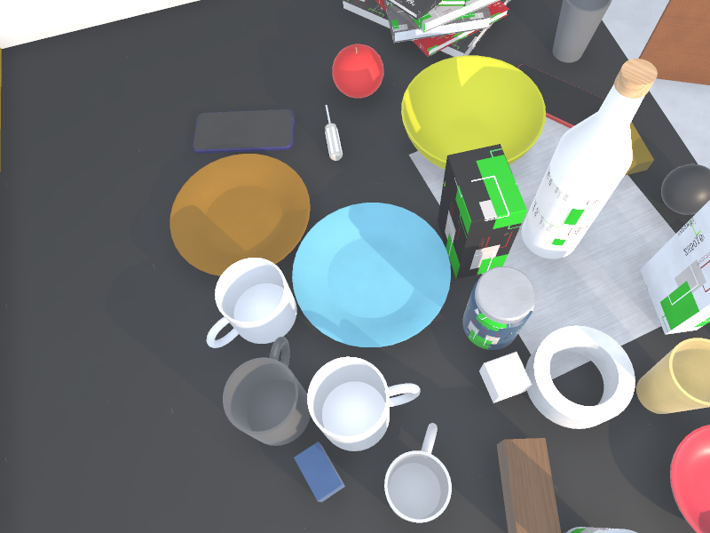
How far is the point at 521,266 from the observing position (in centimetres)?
73.1

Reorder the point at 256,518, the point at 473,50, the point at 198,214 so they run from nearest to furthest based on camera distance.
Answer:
the point at 256,518 < the point at 198,214 < the point at 473,50

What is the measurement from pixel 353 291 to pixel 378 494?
0.824 ft

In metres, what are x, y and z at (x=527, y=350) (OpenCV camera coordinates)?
(0.217, 0.105, 0.684)

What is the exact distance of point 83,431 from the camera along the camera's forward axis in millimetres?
677

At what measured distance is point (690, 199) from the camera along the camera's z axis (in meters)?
0.700

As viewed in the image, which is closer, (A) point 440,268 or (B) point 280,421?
(B) point 280,421

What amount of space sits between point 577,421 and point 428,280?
0.244m

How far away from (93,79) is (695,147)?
1626mm

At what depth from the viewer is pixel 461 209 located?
0.619 meters

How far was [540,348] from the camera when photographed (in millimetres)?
635

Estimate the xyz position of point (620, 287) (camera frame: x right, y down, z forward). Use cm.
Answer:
(34.6, 2.7, 71.0)

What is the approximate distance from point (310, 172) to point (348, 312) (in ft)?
0.760

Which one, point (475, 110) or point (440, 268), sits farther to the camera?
point (475, 110)

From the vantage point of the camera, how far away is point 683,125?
1668 mm

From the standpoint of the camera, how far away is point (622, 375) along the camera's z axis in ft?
2.021

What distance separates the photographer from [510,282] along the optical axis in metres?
0.602

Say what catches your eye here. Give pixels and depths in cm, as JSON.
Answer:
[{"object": "bottle", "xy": [587, 167], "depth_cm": 55.8}, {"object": "plate", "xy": [371, 274], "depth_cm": 73.6}, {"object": "box", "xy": [479, 210], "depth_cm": 59.4}, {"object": "jar", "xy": [498, 307], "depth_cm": 59.1}]
